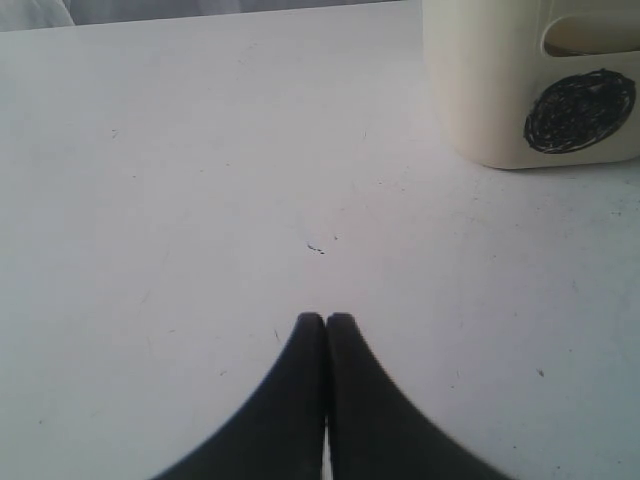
How much farther into the scene does point (x=193, y=76) lie than point (x=434, y=103) in centimetres? Write numbers in words. nine centimetres
Depth reading at the circle bin at (x=530, y=81) in centimetres? Write numbers in words. thirty centimetres
Tell me the distance from the viewpoint to point (x=167, y=151). [centimetres] Write numbers in words. forty-three centimetres
Which is closer to where the photo was taken from, point (x=272, y=265) or point (x=193, y=162)? point (x=272, y=265)
Tell which is farther away: point (x=286, y=406) or point (x=226, y=401). point (x=226, y=401)
how far between point (x=272, y=265) and the circle bin at (x=530, y=81)
[centimetres] Write numbers in words. twenty centimetres
